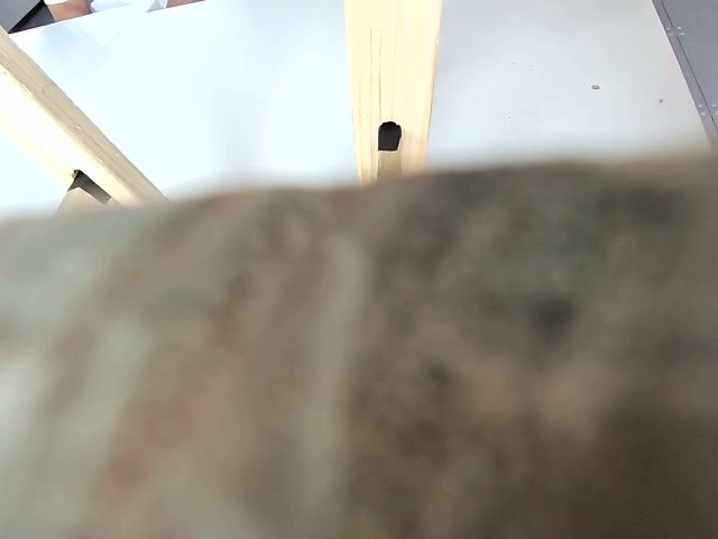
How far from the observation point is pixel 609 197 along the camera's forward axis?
0.07 metres

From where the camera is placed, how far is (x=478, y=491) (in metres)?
0.06

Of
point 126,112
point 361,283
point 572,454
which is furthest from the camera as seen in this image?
point 126,112

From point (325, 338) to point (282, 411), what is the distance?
0.063 ft

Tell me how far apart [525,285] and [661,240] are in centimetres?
2.8

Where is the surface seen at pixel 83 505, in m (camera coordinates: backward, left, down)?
(-0.079, 0.067, 0.050)

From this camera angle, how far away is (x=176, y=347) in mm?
90

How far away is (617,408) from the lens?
61 millimetres

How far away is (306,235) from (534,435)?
7.0 cm

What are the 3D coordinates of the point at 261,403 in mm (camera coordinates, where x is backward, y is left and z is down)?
(-80, 26, 26)

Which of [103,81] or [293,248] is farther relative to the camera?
[103,81]

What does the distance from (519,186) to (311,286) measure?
5.4cm

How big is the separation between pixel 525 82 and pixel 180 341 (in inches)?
15.22

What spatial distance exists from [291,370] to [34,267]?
0.09 m

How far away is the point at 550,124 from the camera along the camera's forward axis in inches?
12.17

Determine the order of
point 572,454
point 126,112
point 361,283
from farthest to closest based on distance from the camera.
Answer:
point 126,112 > point 361,283 > point 572,454

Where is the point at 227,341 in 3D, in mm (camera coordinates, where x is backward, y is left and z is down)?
(-88, 37, 13)

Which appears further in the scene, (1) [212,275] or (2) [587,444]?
(1) [212,275]

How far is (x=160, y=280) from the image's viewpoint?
9.2 cm

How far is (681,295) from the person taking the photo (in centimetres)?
6.6

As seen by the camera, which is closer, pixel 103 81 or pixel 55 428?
pixel 55 428

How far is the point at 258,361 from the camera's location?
0.281ft

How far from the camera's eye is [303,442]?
3.06 inches
